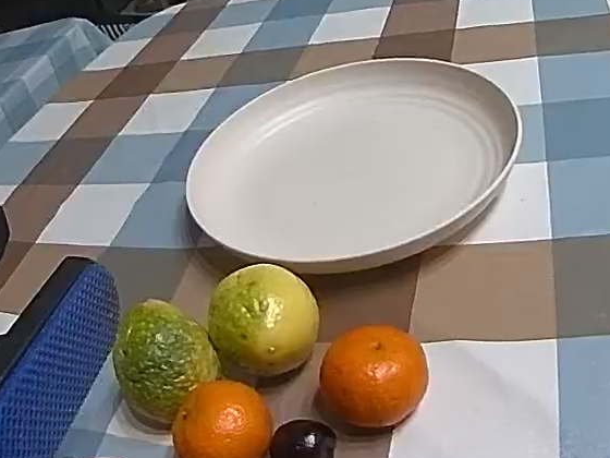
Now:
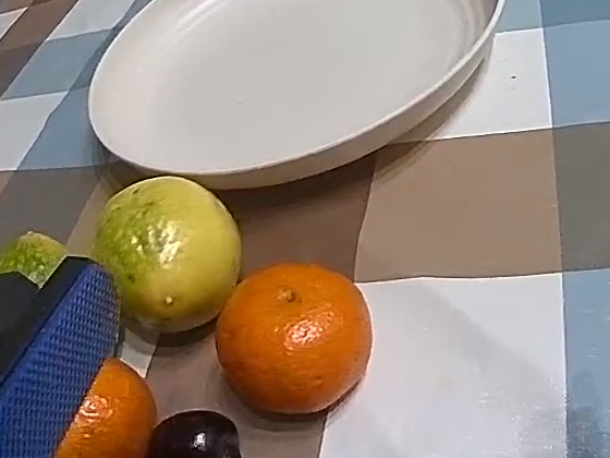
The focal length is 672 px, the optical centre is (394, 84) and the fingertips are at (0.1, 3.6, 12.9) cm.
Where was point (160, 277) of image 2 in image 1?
[264, 334]
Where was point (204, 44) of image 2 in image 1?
[277, 157]
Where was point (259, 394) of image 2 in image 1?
[352, 411]
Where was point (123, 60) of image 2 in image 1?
[211, 166]
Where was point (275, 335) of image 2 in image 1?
[368, 370]
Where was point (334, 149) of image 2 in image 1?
[392, 250]
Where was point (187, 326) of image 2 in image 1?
[283, 369]
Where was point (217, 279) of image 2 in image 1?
[304, 337]
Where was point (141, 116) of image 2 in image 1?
[232, 212]
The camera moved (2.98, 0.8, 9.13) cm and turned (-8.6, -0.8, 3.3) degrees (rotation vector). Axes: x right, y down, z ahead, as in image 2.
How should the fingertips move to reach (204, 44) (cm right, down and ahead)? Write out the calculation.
In image 1: (277, 157)
Lens distortion: small
Corrected for the turn = (277, 157) rotated by (8.6, 0.8, -3.3) degrees = (289, 62)
Parallax in x = 289 - 204 = 85 px
Pixels from centre = 289 - 394 = -105 px
Depth = (focal length * move right - pixels from centre * move ahead) / parallax = (672 * 2.98 - (-105) * 9.13) / 85 = (2002.56 - (-958.65)) / 85 = 2961.21 / 85 = 34.8 cm
Right of the camera ~ -10.2 cm
Down from the camera ~ -2.1 cm
Offset = (right, down, depth) - fingertips = (-10.2, -2.1, 34.8) - (0.1, 3.6, 12.9) = (-10.3, -5.7, 21.9) cm
Between the fingers? no
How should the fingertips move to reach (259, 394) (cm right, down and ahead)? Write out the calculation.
In image 1: (352, 411)
Lens distortion: too large to triangulate
Depth ~ 16.4 cm
Right of the camera ~ -3.6 cm
Down from the camera ~ 8.3 cm
Offset = (right, down, depth) - fingertips = (-3.6, 8.3, 16.4) - (0.1, 3.6, 12.9) = (-3.7, 4.7, 3.5) cm
Between the fingers? no
